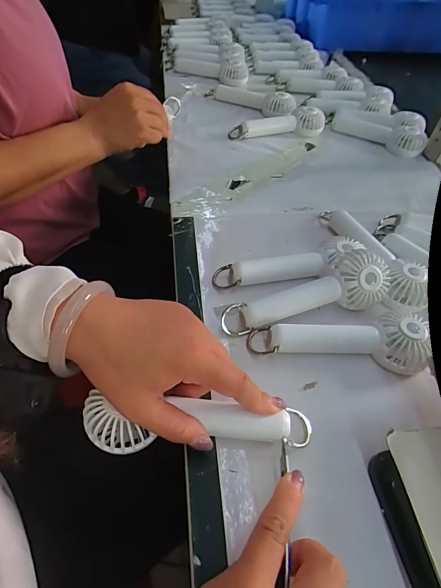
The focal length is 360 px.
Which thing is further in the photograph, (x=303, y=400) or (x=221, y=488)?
(x=303, y=400)

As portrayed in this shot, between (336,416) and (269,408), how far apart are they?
0.07 meters

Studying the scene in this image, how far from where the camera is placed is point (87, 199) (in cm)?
57.6

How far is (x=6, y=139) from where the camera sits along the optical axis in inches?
15.95

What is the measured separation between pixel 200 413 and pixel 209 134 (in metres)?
0.47

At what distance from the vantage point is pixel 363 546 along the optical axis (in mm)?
239

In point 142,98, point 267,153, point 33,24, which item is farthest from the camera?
point 267,153

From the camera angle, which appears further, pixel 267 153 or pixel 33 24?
pixel 267 153

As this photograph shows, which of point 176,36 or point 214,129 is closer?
point 214,129

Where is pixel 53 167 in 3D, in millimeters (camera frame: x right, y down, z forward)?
(-200, -151, 433)

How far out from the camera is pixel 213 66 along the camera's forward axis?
725 mm

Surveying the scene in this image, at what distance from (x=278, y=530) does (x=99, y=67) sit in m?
1.36

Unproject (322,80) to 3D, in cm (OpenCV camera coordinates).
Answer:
(20.2, -42.4, 72.0)

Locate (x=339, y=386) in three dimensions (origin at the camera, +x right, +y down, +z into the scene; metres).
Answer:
(0.102, 0.079, 0.310)

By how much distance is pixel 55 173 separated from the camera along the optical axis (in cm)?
44.3

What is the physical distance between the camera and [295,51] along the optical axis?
0.81 metres

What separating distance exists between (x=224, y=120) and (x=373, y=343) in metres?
0.46

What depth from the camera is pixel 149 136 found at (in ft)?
1.65

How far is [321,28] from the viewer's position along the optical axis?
2.990ft

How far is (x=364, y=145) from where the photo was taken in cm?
58.7

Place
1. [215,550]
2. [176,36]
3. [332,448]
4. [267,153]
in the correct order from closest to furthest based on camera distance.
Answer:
1. [215,550]
2. [332,448]
3. [267,153]
4. [176,36]

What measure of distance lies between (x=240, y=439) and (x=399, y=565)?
0.407 ft

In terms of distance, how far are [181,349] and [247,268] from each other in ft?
0.51
